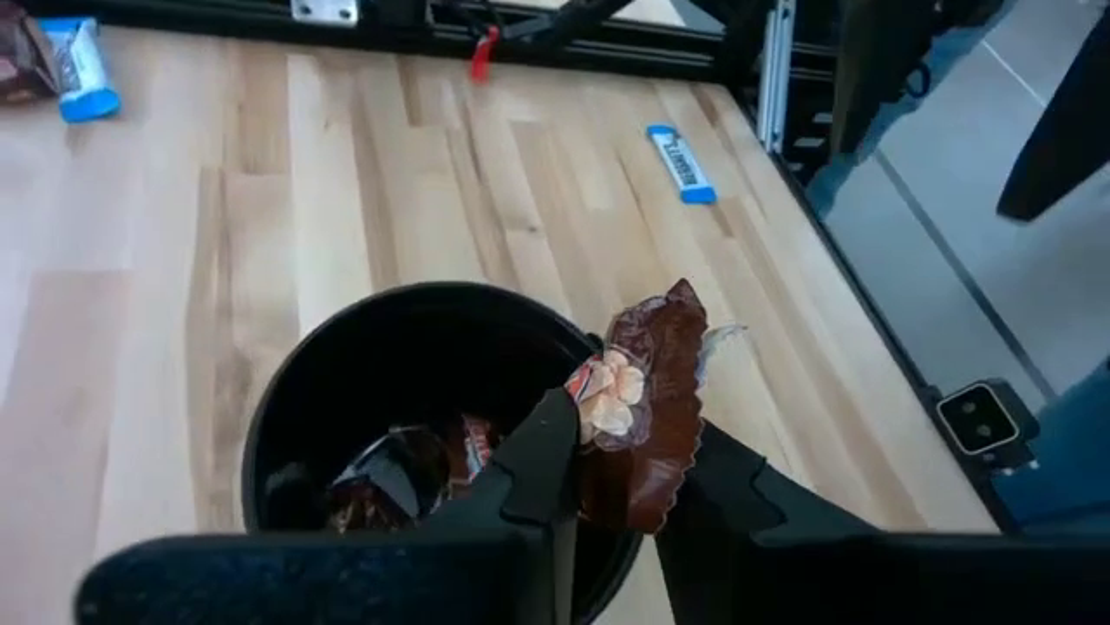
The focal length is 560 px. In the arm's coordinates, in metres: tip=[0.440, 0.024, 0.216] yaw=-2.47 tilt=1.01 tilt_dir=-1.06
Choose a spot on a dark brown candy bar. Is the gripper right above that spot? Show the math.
Dark brown candy bar: at (646, 403)
Where the gripper would land: (612, 416)
Error right in the image ≈ -0.002 m
Error up in the image ≈ -0.009 m (as if seen from straight overhead; perspective puts the point's pixel above the landing spot)
Image right, in the arm's axes = (cos(yaw), sin(yaw)) = (cos(-2.47), sin(-2.47)) = (-0.783, -0.622)
Image up, in the arm's axes = (-sin(yaw), cos(yaw)) = (0.622, -0.783)
Move = error right × image right + error up × image up = -0.002 × (-0.783, -0.622) + (-0.009) × (0.622, -0.783) = (-0.004, 0.008) m
Target = tip + move = (0.440, 0.024) + (-0.004, 0.008) = (0.436, 0.032) m
Length of the move = √((-0.004)² + 0.008²) = 0.009 m
Lined up (within 0.02 m)? 0.009 < 0.02, so yes
